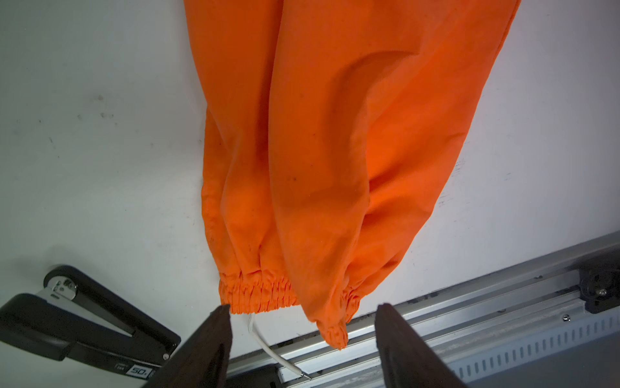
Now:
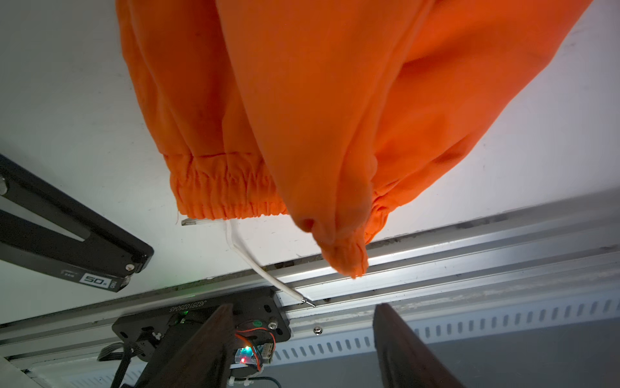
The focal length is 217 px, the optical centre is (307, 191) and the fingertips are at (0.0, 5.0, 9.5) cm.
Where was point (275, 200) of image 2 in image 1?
[289, 297]
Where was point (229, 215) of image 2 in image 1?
[260, 310]
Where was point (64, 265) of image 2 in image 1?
[118, 359]
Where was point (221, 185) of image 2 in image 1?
[256, 291]
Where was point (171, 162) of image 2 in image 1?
[228, 278]
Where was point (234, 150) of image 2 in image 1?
[266, 268]
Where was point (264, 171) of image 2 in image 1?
[285, 281]
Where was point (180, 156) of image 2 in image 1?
[234, 275]
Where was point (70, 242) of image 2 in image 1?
[122, 339]
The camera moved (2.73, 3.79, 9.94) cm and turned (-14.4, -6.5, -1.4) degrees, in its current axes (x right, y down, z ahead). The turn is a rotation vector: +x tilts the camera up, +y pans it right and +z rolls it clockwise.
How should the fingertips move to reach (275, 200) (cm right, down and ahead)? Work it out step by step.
Match in image 1: (289, 297)
Lens distortion: small
With the camera's turn undone = (289, 297) rotated by (14.4, 6.5, 1.4) degrees = (313, 235)
Parallax in x = 313 − 275 = 38 px
Pixels from centre = 313 − 307 = 6 px
Depth = (focal length × move right − pixels from centre × move ahead) ÷ parallax = (217 × 2.73 − 6 × 9.94) ÷ 38 = (592.41 − 59.64) ÷ 38 = 532.77 ÷ 38 = 14.0 cm
Right of the camera = (x − centre x) × depth ÷ focal length = (275 − 307) × 14.0 ÷ 217 = -2.1 cm
Down from the camera = (y − centre y) × depth ÷ focal length = (200 − 191) × 14.0 ÷ 217 = 0.6 cm
Offset = (right, down, depth) − fingertips = (-2.1, 0.6, 14.0) − (0.0, 5.0, 9.5) = (-2.1, -4.4, 4.5) cm
Would closing now pinch that exact spot? no
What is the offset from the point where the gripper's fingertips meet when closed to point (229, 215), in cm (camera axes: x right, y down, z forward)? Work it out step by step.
Match in image 1: (260, 310)
Lens distortion: small
With the camera's turn undone = (260, 310) rotated by (14.4, 6.5, 1.4) degrees = (287, 244)
Parallax in x = 287 − 229 = 58 px
Pixels from centre = 287 − 307 = -20 px
Depth = (focal length × move right − pixels from centre × move ahead) ÷ parallax = (217 × 2.73 − (-20) × 9.94) ÷ 58 = (592.41 − (-198.8)) ÷ 58 = 791.21 ÷ 58 = 13.6 cm
Right of the camera = (x − centre x) × depth ÷ focal length = (229 − 307) × 13.6 ÷ 217 = -4.9 cm
Down from the camera = (y − centre y) × depth ÷ focal length = (215 − 191) × 13.6 ÷ 217 = 1.5 cm
Offset = (right, down, depth) − fingertips = (-4.9, 1.5, 13.6) − (0.0, 5.0, 9.5) = (-4.9, -3.5, 4.1) cm
Would closing now pinch that exact spot? no
